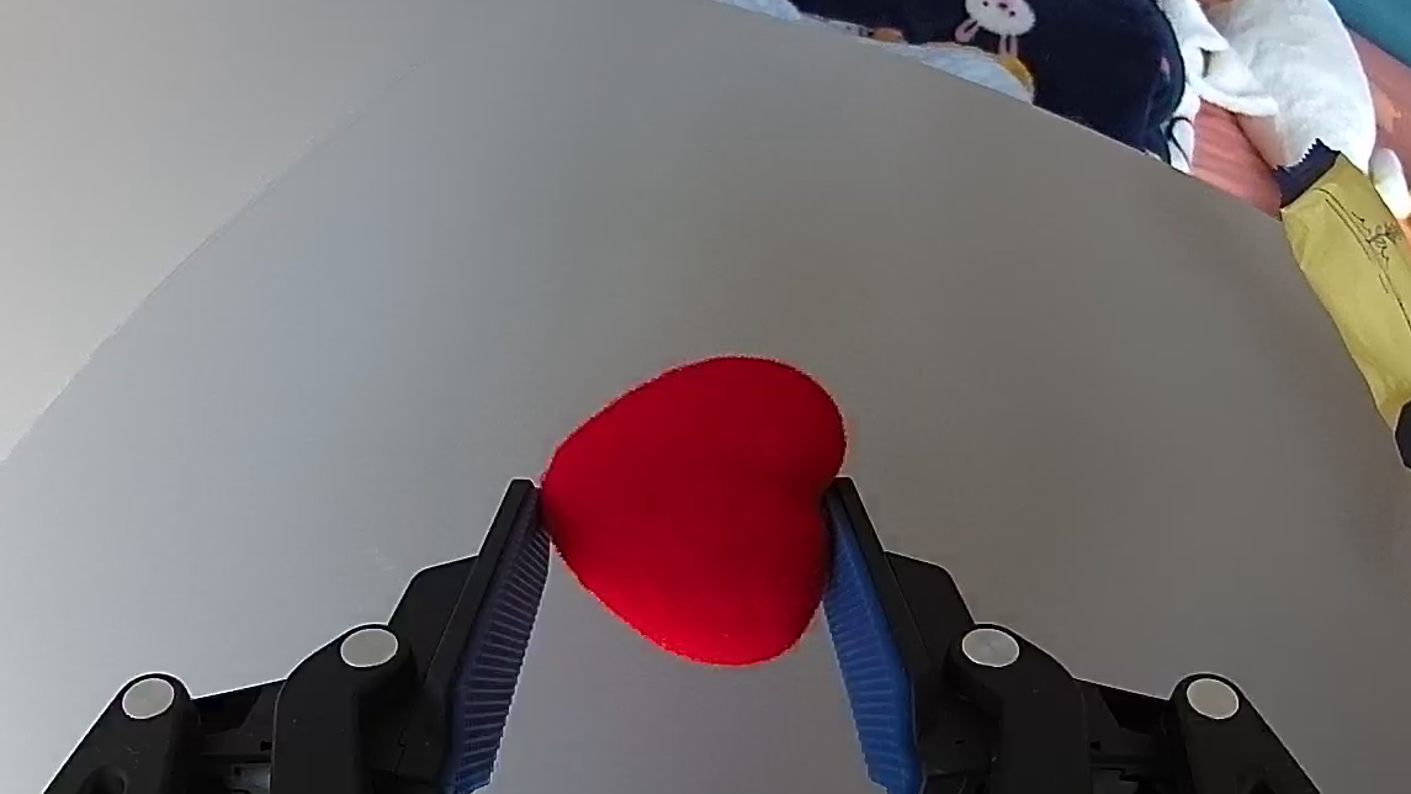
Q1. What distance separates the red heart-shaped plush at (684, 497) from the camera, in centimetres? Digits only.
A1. 10.3

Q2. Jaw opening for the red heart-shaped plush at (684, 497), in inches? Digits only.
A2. 1.6

